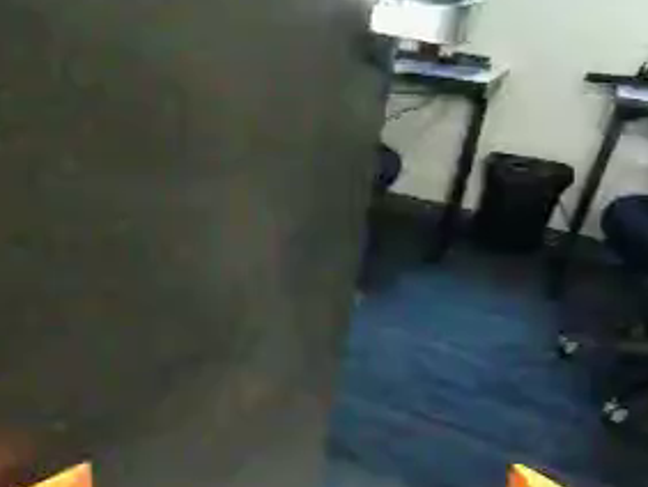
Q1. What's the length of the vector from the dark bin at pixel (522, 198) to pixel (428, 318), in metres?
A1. 0.921 metres

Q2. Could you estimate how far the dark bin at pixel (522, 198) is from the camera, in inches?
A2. 106.5 inches

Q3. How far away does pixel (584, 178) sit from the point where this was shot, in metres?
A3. 2.789 metres

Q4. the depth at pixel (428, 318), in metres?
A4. 2.110 metres

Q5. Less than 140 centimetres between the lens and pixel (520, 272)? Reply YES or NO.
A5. NO

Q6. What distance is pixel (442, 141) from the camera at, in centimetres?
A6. 300.9 centimetres

